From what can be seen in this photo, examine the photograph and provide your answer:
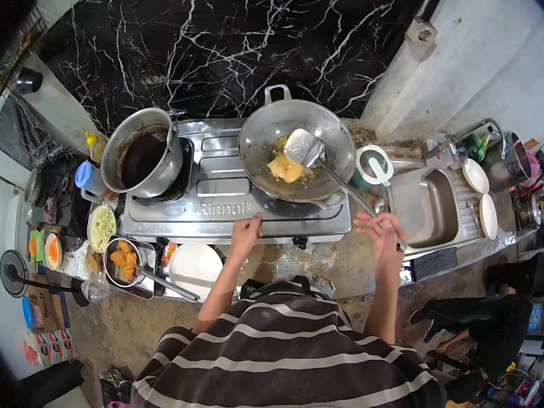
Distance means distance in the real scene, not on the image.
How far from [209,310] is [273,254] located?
0.295 meters

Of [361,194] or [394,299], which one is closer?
[394,299]

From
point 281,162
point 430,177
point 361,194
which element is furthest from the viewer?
point 430,177

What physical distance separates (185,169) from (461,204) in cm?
112.8

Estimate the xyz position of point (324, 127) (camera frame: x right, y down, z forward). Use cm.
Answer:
(14.7, -21.5, 54.9)

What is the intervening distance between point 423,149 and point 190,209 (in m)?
0.917

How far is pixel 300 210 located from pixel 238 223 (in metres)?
0.166

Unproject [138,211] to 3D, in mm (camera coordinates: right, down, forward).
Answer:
(-421, 25, 559)

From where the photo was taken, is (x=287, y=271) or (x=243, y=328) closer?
(x=243, y=328)

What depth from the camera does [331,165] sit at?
1.756ft

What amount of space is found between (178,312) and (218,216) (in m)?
1.289

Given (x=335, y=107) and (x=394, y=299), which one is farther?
(x=335, y=107)

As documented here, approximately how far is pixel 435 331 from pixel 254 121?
7.036 ft

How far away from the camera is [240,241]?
470 millimetres

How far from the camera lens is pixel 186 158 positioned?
23.35 inches

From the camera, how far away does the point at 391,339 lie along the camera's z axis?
1.033ft

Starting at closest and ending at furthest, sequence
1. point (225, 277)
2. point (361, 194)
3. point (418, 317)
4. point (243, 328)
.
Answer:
point (243, 328)
point (225, 277)
point (361, 194)
point (418, 317)

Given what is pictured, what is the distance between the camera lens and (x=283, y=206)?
553 mm

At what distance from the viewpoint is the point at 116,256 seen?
0.603 metres

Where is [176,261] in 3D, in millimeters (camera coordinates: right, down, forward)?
(-319, 189, 625)

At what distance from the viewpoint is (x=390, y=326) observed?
0.311m

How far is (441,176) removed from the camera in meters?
0.778

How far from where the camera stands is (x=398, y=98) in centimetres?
53.5
